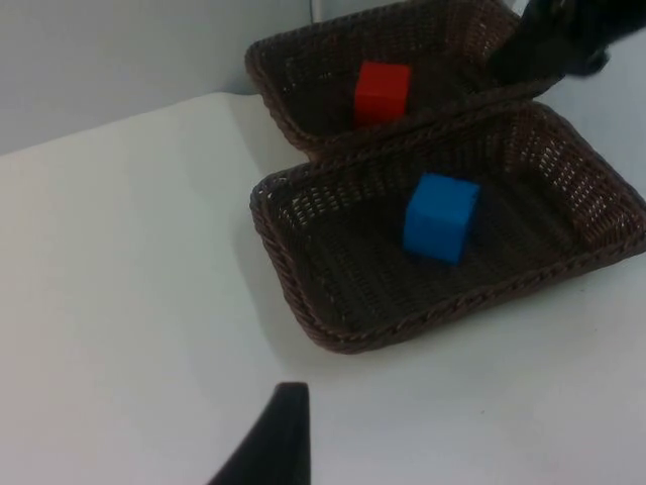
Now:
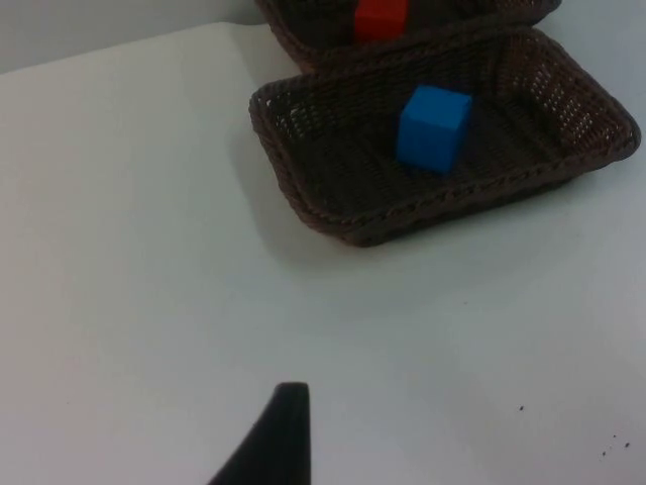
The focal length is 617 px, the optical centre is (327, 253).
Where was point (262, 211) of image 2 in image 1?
[267, 309]
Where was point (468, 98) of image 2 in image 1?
[476, 187]
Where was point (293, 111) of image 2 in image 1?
[295, 201]
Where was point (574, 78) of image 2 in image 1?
[585, 159]
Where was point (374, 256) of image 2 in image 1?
[385, 358]
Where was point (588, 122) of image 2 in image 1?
[602, 207]
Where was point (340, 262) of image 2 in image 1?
[350, 366]
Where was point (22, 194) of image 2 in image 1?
[20, 297]
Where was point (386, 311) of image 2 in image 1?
[400, 424]
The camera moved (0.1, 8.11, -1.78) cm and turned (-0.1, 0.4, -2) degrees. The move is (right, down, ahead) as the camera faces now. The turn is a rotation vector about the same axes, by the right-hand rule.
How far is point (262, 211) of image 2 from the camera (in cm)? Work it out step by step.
Match in image 1: (267, 309)
Lens distortion: small
Without the rotation = (267, 309) rotated by (0.1, -0.4, 2) degrees = (261, 306)
Shift in y = 306 - 211 = 95 px
Pixels from centre = 306 - 253 = 53 px
Depth = (focal length × move down - pixels from centre × move ahead) / shift = (617 × 8.11 - 53 × (-1.78)) / 95 = (5003.87 - (-94.34)) / 95 = 5098.21 / 95 = 53.7 cm
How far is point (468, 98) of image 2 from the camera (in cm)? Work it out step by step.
Match in image 1: (476, 187)
Lens distortion: small
Without the rotation = (476, 187) rotated by (0.1, -0.4, 2) degrees = (474, 191)
Shift in y = 191 - 98 = 93 px
Pixels from centre = 191 - 253 = -62 px
Depth = (focal length × move down - pixels from centre × move ahead) / shift = (617 × 8.11 - (-62) × (-1.78)) / 93 = (5003.87 - 110.36) / 93 = 4893.51 / 93 = 52.6 cm
